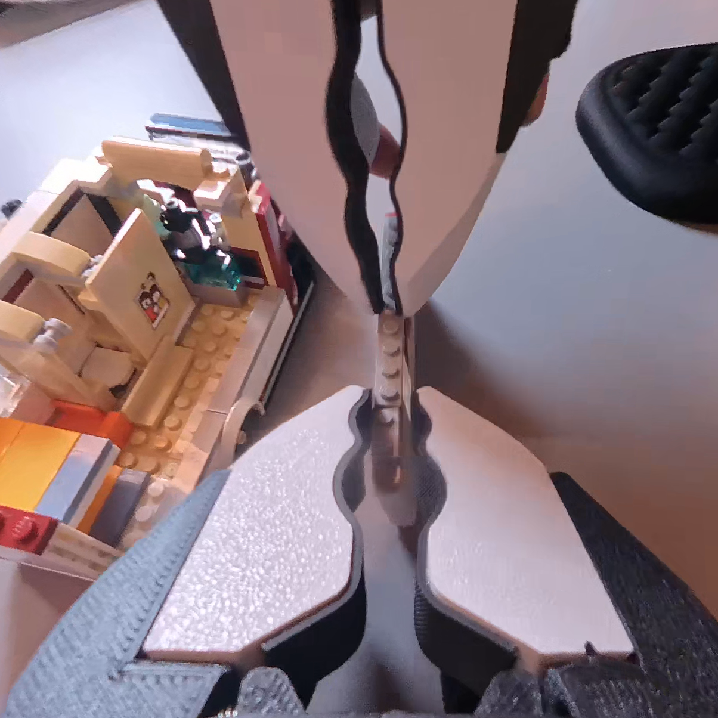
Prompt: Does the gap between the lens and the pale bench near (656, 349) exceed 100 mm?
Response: yes

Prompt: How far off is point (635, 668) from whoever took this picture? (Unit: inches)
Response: Estimated at 2.1 in.

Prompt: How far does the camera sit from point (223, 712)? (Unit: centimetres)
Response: Roughly 5.7 cm.

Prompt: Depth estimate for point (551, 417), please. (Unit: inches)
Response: About 6.9 in from the camera.

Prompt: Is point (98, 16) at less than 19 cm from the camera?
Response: no

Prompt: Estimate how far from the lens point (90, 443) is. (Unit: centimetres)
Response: The camera is 13.0 cm from point (90, 443).

